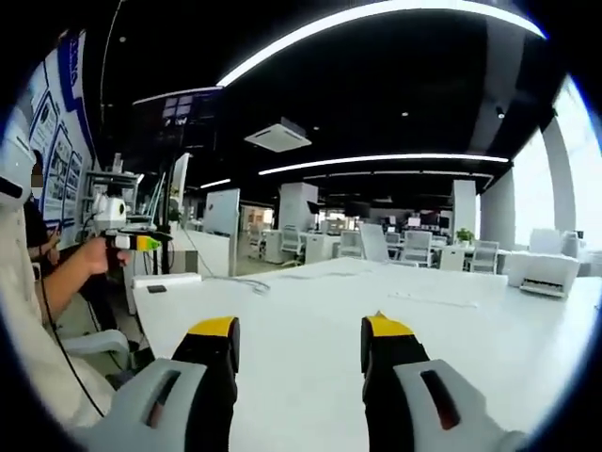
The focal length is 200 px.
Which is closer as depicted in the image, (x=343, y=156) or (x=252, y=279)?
(x=252, y=279)

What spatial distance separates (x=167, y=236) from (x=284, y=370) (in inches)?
14.44

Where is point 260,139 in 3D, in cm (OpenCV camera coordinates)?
(-72.8, -160.9, 328.7)

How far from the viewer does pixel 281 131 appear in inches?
116.77

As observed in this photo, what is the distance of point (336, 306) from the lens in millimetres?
456

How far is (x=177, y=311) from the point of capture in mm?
322

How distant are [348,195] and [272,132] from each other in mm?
2829

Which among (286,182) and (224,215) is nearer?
(224,215)

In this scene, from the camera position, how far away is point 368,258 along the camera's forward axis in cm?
140.7

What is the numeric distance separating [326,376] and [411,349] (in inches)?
7.77

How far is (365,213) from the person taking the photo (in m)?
4.250

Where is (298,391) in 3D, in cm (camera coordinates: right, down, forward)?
(-0.2, 18.8, 17.2)

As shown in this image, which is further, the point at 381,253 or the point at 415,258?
the point at 415,258

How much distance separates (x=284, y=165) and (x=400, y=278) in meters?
4.360

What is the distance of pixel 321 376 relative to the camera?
202mm

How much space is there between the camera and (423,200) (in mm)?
4638

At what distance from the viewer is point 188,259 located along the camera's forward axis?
1956mm

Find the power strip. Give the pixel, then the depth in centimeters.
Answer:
(166, 281), 45.5 centimeters
